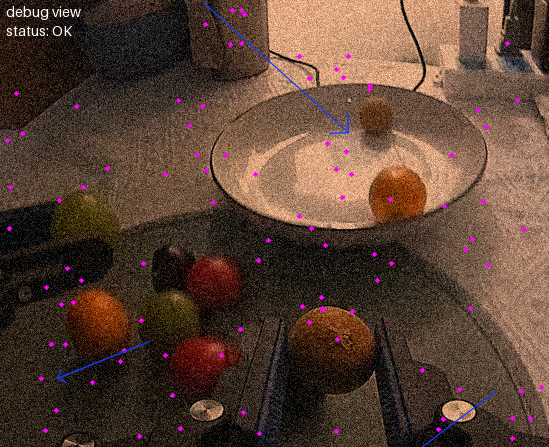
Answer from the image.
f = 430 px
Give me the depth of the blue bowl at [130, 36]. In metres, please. 0.414
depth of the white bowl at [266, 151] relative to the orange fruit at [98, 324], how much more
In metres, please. 0.121
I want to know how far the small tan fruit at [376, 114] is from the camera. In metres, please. 0.301
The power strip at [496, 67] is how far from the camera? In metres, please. 0.331
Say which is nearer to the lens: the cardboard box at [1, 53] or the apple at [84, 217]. apple
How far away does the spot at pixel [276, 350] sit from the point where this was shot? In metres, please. 0.107
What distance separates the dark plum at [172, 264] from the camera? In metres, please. 0.215
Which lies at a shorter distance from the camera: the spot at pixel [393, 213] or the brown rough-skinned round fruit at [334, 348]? brown rough-skinned round fruit at [334, 348]
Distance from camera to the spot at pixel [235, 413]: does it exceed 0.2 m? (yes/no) no
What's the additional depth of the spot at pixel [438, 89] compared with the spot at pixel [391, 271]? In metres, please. 0.147
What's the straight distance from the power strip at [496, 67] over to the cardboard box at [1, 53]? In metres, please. 0.506
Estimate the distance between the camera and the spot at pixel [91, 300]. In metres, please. 0.194
